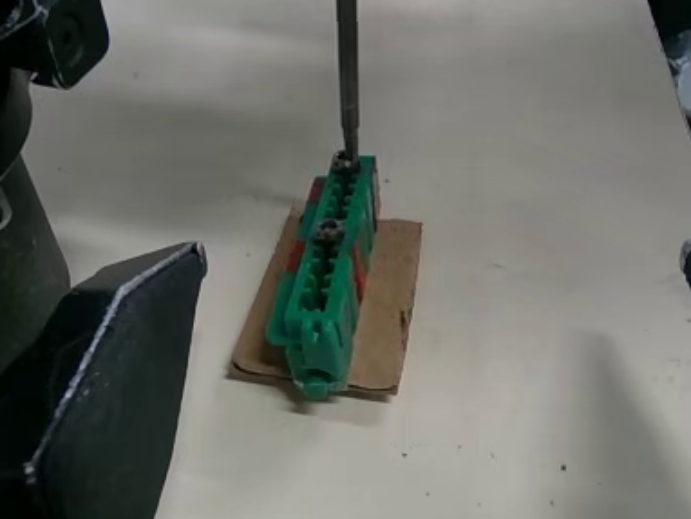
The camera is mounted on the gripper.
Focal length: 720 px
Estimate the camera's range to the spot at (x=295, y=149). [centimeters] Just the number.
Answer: 16
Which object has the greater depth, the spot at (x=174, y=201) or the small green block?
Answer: spot at (x=174, y=201)
